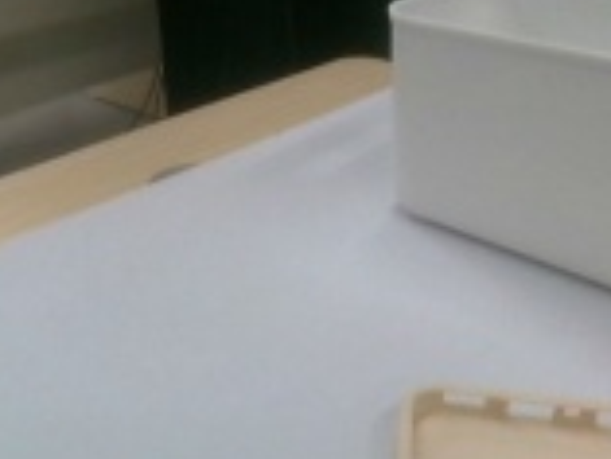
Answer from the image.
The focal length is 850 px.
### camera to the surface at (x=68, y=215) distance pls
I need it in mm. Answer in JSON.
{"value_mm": 419}

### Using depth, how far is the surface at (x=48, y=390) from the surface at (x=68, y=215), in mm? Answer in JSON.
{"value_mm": 156}

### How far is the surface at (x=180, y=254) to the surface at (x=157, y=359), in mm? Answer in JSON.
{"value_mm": 70}

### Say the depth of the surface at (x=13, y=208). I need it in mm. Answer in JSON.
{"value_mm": 426}

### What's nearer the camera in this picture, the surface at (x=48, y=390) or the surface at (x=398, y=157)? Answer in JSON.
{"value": "surface at (x=48, y=390)"}

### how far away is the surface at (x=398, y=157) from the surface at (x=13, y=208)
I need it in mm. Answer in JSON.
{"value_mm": 200}

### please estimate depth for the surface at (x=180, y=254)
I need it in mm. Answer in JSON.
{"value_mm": 357}

